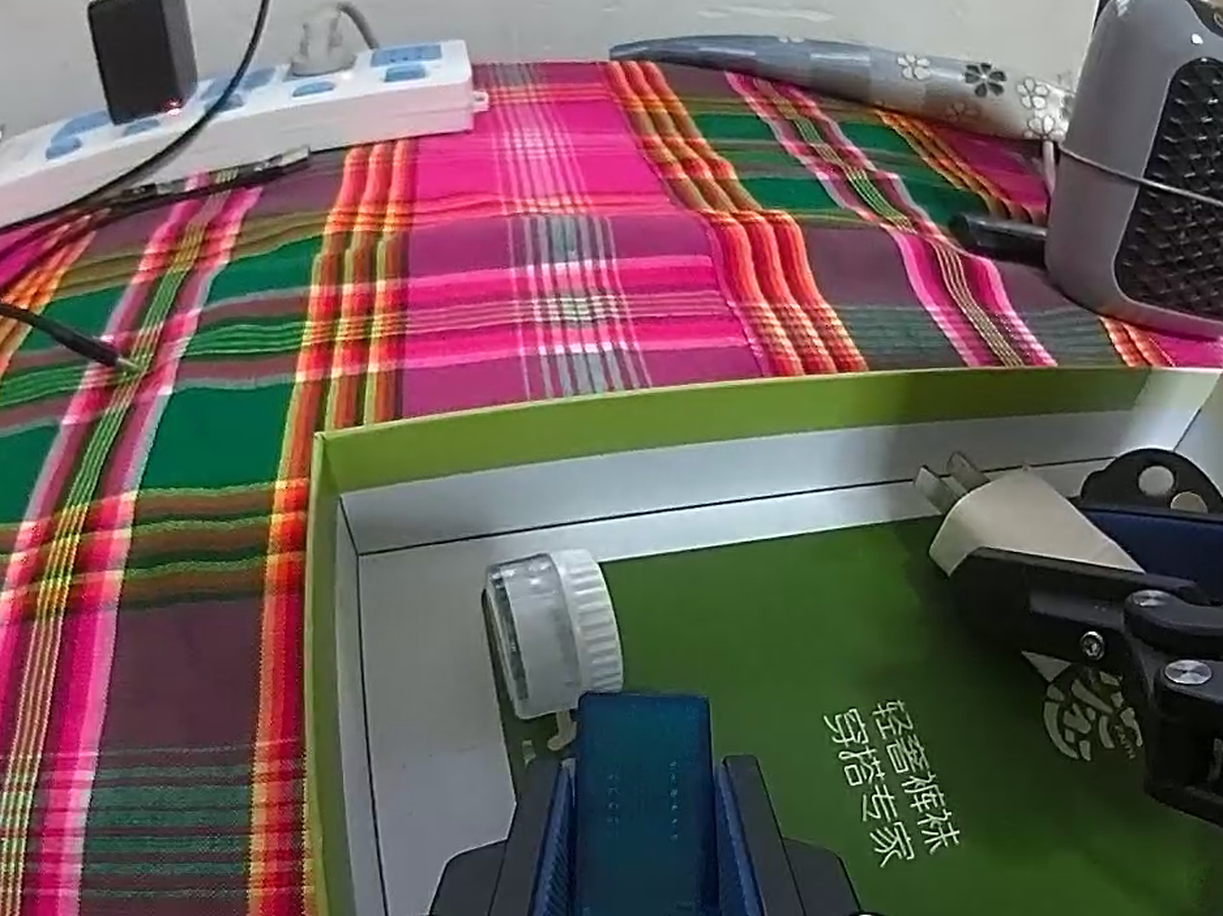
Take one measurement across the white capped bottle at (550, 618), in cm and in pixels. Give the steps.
Physical size ~ 2.7 cm
Opposite edges: (539, 555), (568, 717)
Apparent size = sqrt((568 - 539)**2 + (717 - 555)**2) = 165 px
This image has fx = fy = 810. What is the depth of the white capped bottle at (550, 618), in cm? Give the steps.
Depth = focal length * physical size / apparent size = 810 * 2.7 / 165 = 13.3 cm
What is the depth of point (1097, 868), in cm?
13.0
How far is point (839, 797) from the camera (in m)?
0.137
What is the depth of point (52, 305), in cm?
22.0
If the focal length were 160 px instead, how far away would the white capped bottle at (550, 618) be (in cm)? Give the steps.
Depth = focal length * physical size / apparent size = 160 * 2.7 / 165 = 2.6 cm
